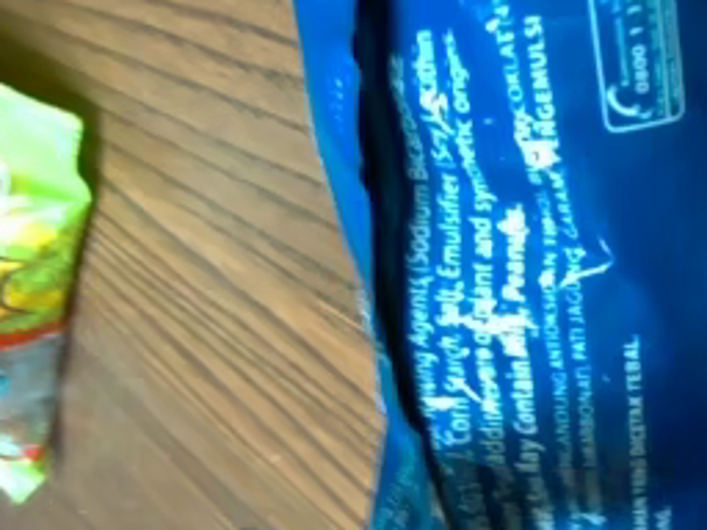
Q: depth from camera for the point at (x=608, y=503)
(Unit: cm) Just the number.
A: 8.5
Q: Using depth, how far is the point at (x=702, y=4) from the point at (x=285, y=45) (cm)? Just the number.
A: 8.9
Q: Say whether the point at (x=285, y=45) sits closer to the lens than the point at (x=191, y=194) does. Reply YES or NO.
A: YES
